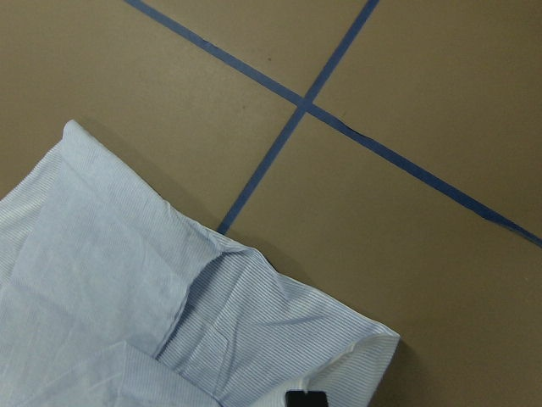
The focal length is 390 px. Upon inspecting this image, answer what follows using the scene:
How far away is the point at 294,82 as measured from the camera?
38.9 cm

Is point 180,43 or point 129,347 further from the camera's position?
point 180,43

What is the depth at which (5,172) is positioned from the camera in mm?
444

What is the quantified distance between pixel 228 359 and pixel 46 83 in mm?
367

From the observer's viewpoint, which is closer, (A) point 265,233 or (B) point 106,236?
(A) point 265,233

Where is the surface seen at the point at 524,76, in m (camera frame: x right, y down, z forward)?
(0.224, -0.111, 0.346)

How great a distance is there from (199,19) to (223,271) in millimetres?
269

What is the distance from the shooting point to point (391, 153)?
1.182 feet

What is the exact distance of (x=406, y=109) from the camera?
1.190 feet

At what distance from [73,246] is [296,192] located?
24.0 cm

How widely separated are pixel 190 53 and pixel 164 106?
0.205ft

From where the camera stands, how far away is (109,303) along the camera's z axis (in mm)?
390

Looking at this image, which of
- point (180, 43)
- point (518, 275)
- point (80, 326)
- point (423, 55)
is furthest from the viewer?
point (180, 43)

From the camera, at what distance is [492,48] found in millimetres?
355

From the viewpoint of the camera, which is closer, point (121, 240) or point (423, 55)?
point (423, 55)

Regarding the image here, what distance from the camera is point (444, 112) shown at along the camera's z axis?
1.167ft

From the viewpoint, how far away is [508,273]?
12.86 inches

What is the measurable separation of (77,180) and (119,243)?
87 millimetres

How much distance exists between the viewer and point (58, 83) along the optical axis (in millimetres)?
445

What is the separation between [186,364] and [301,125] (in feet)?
0.82

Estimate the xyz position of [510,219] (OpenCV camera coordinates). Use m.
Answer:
(0.202, 0.014, 0.332)

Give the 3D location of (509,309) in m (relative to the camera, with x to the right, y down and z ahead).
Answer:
(0.196, 0.088, 0.323)

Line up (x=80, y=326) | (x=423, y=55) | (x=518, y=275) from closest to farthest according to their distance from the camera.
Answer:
(x=518, y=275) < (x=423, y=55) < (x=80, y=326)
